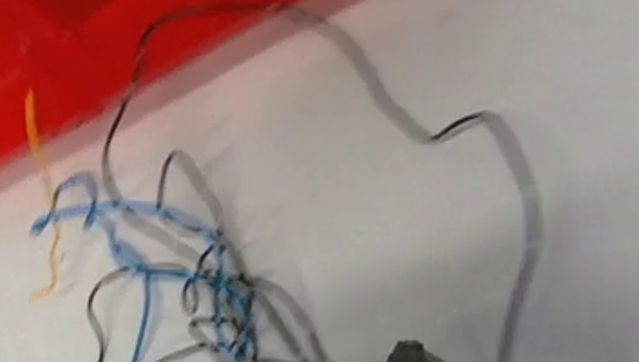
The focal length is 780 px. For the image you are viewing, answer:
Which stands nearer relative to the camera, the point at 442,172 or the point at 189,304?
the point at 442,172

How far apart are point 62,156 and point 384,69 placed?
0.134 m

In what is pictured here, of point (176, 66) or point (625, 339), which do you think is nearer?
point (625, 339)

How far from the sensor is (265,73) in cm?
26.0

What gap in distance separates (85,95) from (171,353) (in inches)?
3.72

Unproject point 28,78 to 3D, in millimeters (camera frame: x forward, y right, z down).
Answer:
(247, -95, -34)

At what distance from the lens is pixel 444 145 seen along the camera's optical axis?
23.2 cm

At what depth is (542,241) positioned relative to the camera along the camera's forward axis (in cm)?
21.8

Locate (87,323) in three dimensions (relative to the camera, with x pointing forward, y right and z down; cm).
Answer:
(28.8, -8.9, 5.4)

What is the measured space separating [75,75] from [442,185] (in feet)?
0.386

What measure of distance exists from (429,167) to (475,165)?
0.50 inches

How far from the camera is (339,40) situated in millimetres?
249

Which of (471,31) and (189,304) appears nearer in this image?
(471,31)

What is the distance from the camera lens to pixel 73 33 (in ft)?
0.770

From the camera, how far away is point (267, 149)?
258 millimetres

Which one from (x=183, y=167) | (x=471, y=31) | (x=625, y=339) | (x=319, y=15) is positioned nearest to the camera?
(x=625, y=339)

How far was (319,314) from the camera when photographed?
0.245m

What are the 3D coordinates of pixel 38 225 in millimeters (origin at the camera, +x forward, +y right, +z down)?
(303, -113, 17)

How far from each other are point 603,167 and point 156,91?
0.486 ft

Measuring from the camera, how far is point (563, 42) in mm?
220

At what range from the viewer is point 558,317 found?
0.215 meters

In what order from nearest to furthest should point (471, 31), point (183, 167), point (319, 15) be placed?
point (471, 31) < point (319, 15) < point (183, 167)

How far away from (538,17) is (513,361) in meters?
0.092
